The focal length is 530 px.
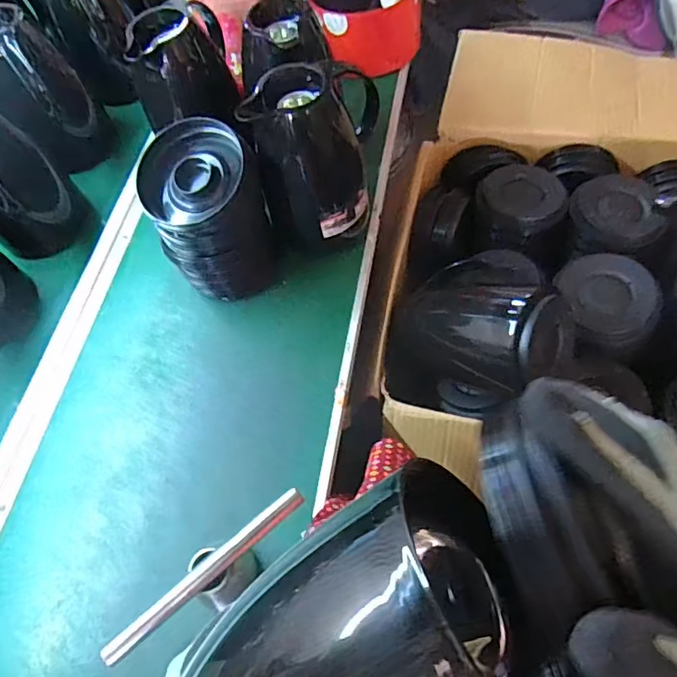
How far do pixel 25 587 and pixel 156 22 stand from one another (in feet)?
2.061

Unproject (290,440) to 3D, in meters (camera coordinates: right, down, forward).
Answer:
(-0.052, 0.109, 0.567)

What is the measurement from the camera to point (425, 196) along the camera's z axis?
783 millimetres

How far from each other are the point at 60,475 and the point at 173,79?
18.95 inches

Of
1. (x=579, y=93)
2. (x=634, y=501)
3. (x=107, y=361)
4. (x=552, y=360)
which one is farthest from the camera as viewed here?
(x=579, y=93)

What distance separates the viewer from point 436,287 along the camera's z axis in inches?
27.49

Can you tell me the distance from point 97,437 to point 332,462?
10.50 inches

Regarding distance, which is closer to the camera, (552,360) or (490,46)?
(552,360)

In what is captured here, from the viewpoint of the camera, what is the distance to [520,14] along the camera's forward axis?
1229mm

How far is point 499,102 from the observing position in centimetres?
81.8

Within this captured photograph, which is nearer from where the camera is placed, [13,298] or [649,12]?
[13,298]

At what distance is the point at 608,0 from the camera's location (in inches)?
43.05

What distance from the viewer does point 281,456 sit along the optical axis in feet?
1.835

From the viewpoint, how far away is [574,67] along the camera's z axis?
83.1 cm

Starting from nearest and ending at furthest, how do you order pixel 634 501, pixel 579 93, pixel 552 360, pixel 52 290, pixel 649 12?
pixel 634 501 < pixel 552 360 < pixel 52 290 < pixel 579 93 < pixel 649 12

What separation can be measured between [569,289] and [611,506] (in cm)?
51.3

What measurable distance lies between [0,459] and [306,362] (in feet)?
1.169

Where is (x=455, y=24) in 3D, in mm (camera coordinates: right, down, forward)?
(284, -759, 1285)

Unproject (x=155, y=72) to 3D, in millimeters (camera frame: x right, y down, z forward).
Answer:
(-217, -314, 628)

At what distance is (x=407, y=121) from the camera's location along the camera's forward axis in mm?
1292

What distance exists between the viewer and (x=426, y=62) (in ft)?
4.390

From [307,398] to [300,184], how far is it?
0.241 m

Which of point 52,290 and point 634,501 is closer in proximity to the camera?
point 634,501
